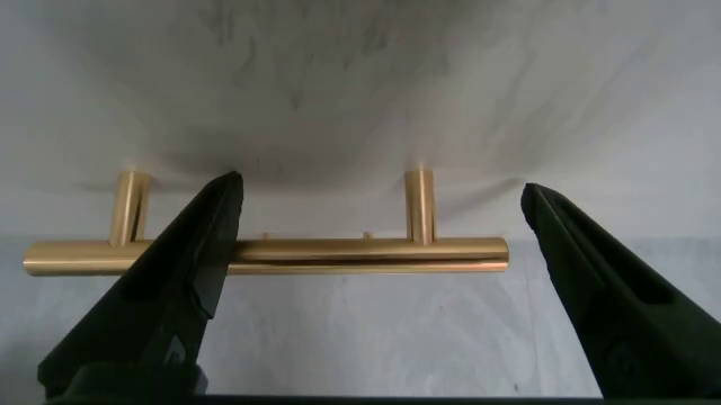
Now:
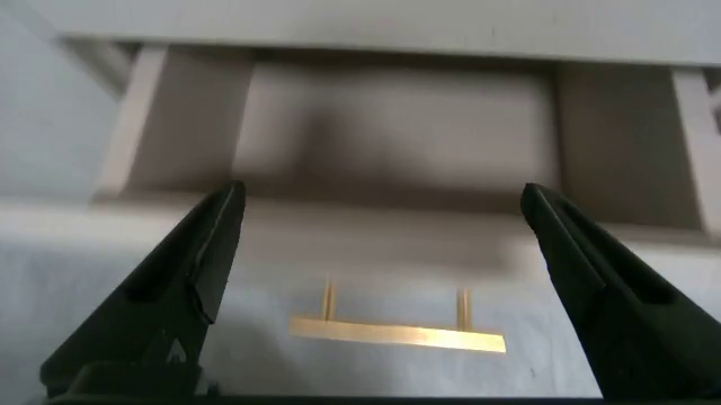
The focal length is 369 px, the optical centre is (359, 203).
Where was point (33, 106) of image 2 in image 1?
out of view
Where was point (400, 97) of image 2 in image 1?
out of view
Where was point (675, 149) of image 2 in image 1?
out of view
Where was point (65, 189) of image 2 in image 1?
out of view
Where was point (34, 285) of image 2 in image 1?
out of view
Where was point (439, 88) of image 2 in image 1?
out of view
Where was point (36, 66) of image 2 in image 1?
out of view
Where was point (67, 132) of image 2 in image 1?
out of view
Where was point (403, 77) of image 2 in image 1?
out of view
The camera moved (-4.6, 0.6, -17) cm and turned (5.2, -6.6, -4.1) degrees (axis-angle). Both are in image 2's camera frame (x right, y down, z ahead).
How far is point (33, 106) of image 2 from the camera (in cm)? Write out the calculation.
Match in image 1: out of view, so can't triangulate
Depth: about 22.8 cm
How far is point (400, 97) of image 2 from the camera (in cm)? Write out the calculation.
Match in image 1: out of view, so can't triangulate
Depth: about 37.7 cm
